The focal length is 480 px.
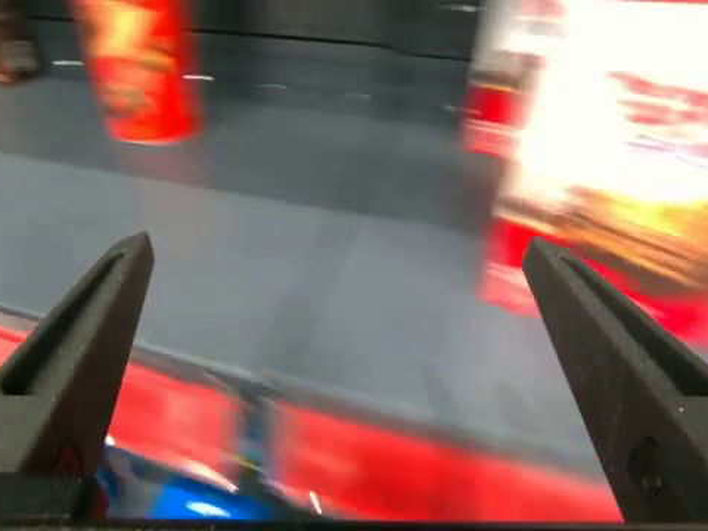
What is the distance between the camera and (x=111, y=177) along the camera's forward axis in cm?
29.4

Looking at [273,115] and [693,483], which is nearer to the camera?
[693,483]

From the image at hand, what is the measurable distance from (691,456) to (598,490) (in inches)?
5.72

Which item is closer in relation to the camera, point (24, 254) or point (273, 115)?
point (24, 254)

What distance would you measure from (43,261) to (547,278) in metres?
0.245

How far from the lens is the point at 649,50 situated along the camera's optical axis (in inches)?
7.09

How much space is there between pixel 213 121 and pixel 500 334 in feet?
0.861

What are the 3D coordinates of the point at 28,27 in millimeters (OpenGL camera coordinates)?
(-324, 239, -450)

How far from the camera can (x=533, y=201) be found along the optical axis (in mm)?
227

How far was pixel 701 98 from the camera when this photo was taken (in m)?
0.187

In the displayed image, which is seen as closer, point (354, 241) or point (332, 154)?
point (354, 241)

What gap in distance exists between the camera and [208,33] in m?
0.432

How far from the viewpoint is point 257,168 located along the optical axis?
31.4 cm

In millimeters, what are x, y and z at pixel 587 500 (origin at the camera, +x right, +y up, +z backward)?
(92, -94, -200)

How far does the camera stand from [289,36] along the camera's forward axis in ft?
1.396

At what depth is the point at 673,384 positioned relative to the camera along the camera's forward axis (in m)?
0.088

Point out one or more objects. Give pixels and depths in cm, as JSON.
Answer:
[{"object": "wafer box", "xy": [642, 162], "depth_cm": 20.6}, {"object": "chips can", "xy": [140, 67], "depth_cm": 31.9}, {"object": "shelf board", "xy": [207, 221], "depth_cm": 26.6}]

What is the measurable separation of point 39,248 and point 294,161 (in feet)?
0.537
